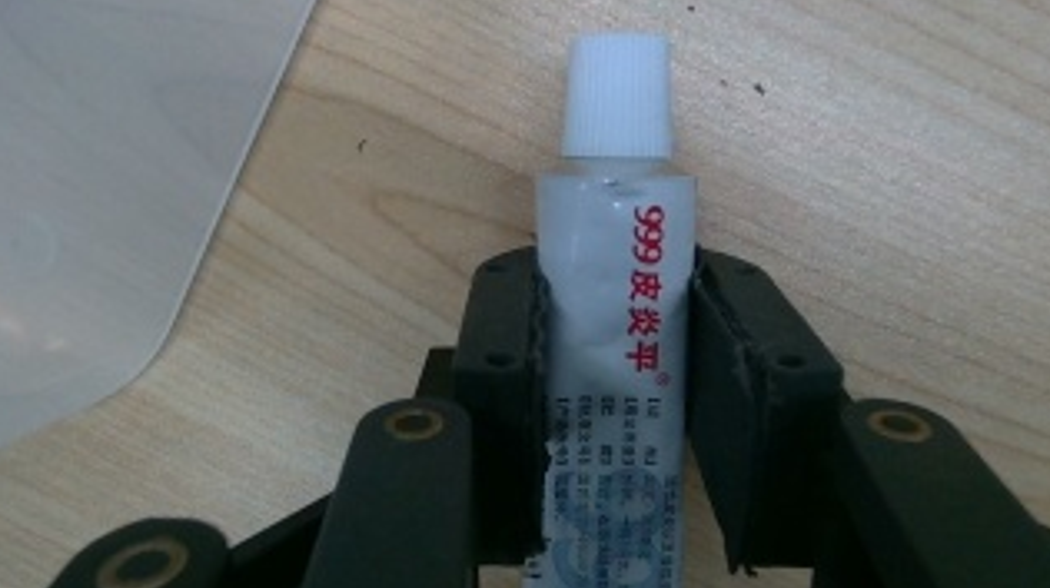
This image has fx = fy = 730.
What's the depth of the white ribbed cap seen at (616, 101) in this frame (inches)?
About 3.3 in.

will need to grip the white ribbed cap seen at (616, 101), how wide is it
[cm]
About 1.2 cm.

